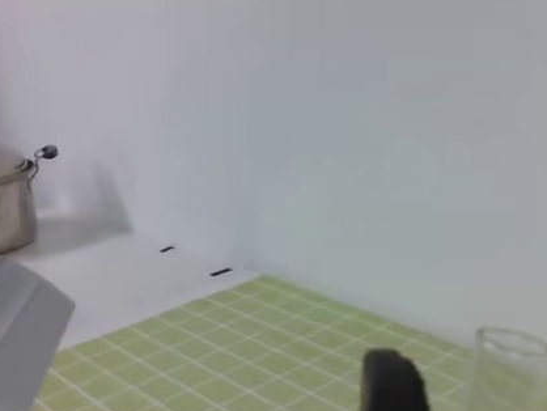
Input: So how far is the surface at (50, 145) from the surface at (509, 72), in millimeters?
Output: 906mm
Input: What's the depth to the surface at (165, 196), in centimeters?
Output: 126.7cm
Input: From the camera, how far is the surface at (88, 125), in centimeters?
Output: 140.3cm
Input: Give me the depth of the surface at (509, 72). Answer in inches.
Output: 30.1in
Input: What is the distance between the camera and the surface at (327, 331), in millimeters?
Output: 925mm
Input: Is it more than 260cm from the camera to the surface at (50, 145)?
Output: No
